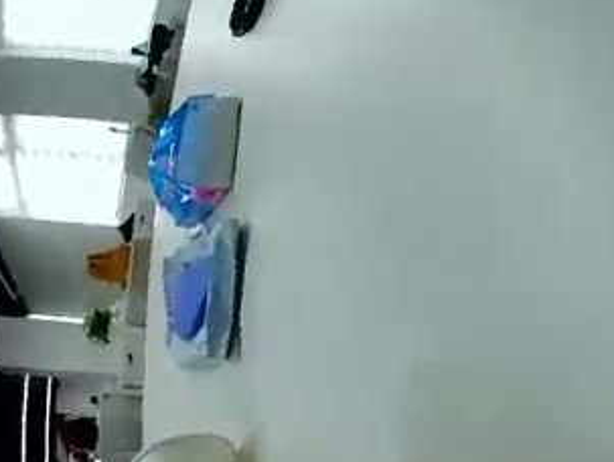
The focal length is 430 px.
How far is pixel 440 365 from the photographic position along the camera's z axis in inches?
4.84

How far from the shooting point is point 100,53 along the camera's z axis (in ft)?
9.375

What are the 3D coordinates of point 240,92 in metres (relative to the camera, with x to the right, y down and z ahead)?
(-0.069, -0.152, 0.444)

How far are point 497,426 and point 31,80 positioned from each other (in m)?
3.804

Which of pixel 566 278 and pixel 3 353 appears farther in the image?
pixel 3 353

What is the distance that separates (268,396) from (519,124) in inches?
7.93

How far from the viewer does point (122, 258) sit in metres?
4.061

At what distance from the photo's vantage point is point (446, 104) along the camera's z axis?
0.142 meters

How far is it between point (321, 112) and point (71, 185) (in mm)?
4711

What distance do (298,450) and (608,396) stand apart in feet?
0.527

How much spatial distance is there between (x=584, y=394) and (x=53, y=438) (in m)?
6.141

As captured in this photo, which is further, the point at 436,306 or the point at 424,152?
the point at 424,152

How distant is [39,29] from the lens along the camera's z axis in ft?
8.160

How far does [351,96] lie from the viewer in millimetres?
209

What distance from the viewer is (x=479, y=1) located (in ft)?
0.428

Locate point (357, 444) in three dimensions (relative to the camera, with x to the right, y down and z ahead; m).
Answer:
(0.021, 0.082, 0.151)

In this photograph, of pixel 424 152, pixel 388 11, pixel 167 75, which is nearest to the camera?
pixel 424 152

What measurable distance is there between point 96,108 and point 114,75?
40.2cm

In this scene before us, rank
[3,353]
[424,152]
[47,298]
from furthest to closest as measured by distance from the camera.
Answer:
[47,298], [3,353], [424,152]

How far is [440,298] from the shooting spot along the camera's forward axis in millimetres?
130

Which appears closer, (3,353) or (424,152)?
(424,152)

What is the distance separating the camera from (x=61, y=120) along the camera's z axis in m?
3.397

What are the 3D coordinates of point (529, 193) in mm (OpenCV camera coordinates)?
(60, -13, 105)
